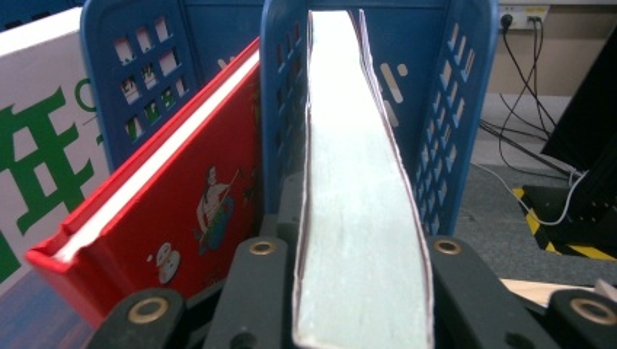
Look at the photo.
Next, the distance between point (281, 149) and the blue file rack at (450, 87). [centimetres]
Write NOT_FOUND for anything that's not in the picture.
=> About 9.0 cm
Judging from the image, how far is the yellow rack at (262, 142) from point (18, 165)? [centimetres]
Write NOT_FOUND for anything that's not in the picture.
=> NOT_FOUND
Is a white book visible?
=> Yes
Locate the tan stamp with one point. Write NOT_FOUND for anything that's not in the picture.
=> NOT_FOUND
Are the camera and the red book at (181, 197) separated by more than 4.1 cm? Write NOT_FOUND for anything that's not in the picture.
=> Yes
